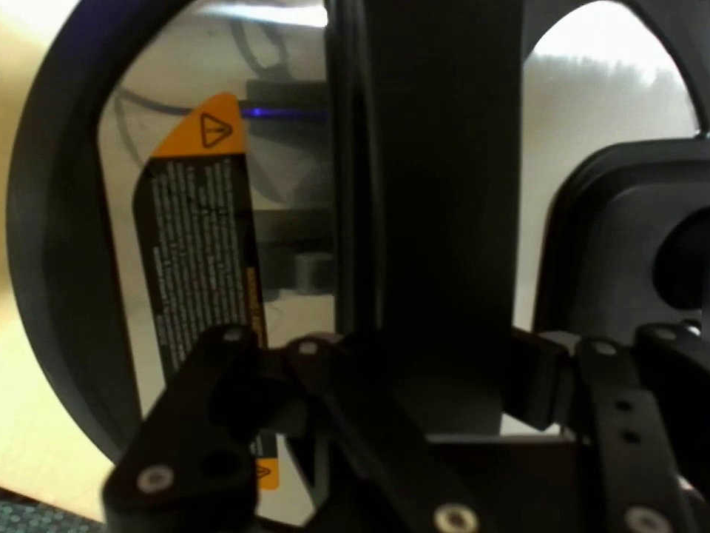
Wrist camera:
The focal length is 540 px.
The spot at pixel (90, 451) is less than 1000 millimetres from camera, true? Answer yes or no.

Yes

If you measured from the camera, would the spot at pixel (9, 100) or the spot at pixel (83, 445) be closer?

The spot at pixel (9, 100)

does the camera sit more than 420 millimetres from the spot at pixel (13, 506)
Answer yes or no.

Yes

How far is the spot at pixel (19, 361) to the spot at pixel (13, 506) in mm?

~559 millimetres

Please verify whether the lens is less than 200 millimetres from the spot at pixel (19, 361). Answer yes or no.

No

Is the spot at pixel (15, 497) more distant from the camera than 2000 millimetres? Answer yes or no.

No

